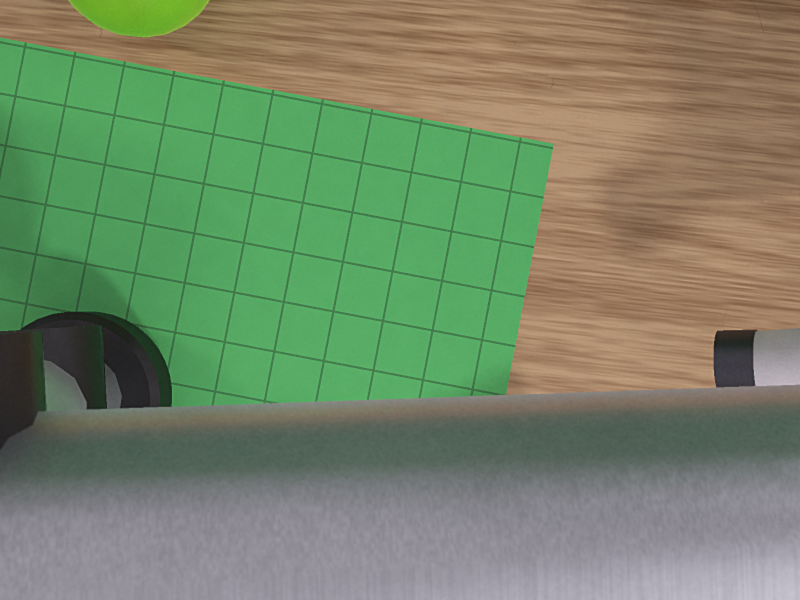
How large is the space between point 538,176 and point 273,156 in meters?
0.142

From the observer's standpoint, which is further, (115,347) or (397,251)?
(397,251)

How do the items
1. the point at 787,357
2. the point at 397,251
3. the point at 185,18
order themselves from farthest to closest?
the point at 397,251 → the point at 185,18 → the point at 787,357

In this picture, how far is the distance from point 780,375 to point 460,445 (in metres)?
0.338

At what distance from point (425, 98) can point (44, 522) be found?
0.436m

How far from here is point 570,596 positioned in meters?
0.131

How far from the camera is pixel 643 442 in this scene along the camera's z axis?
14.3cm

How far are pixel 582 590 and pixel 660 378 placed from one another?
0.419 meters

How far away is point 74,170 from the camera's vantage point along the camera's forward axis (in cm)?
53.4

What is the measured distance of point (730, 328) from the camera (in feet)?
1.752

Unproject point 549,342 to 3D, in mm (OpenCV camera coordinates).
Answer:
(80, 23, 534)

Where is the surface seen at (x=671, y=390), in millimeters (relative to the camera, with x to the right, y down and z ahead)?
(43, 14, 160)

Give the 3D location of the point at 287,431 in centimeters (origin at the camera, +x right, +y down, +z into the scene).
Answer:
(-1.6, 1.8, 13.9)

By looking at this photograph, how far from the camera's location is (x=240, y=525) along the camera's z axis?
127 mm

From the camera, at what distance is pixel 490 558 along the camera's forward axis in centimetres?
13.0

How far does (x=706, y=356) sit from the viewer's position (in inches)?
21.02

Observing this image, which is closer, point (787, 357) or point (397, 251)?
point (787, 357)

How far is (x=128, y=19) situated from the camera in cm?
48.0

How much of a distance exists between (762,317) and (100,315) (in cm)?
34.6

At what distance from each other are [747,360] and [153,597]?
0.370m

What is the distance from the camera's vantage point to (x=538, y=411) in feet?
0.485

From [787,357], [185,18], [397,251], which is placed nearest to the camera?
[787,357]

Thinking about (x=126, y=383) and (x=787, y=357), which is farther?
(x=126, y=383)
